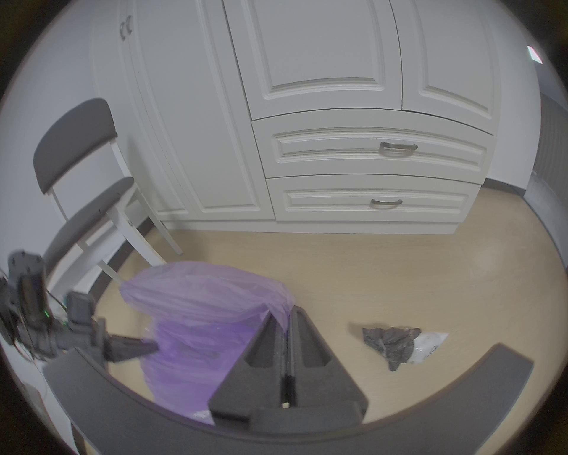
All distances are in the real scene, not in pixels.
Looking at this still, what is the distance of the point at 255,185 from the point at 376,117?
0.42m

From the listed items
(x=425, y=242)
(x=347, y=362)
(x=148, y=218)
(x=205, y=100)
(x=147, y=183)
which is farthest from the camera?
(x=148, y=218)

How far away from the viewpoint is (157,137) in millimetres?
427

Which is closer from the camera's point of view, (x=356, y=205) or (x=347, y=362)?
(x=347, y=362)

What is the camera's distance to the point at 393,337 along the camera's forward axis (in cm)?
23.7

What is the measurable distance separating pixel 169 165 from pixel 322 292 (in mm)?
746

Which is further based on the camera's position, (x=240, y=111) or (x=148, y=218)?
(x=148, y=218)

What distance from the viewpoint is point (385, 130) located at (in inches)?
12.25

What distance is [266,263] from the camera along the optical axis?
56.3 centimetres

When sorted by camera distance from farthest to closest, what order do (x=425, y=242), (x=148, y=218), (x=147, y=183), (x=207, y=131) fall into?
(x=148, y=218) > (x=147, y=183) > (x=425, y=242) > (x=207, y=131)

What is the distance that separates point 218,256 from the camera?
2.069 ft

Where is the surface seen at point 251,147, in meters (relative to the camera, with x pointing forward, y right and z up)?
(0.424, -0.097, 0.243)

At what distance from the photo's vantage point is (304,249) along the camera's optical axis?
58.5 centimetres

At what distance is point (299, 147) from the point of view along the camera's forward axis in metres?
0.40

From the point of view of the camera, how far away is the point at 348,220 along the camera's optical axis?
0.55 m

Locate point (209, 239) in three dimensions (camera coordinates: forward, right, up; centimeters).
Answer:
(72.5, -37.5, -5.7)

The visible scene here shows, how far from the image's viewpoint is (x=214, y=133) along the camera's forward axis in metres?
0.41

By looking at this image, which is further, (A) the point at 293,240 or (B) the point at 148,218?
(B) the point at 148,218

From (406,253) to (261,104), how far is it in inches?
26.65

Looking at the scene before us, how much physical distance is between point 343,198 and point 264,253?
1.178ft

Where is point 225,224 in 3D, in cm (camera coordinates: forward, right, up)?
(71.0, -28.1, 1.5)

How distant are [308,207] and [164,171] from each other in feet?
2.08

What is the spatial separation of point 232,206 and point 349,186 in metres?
0.45
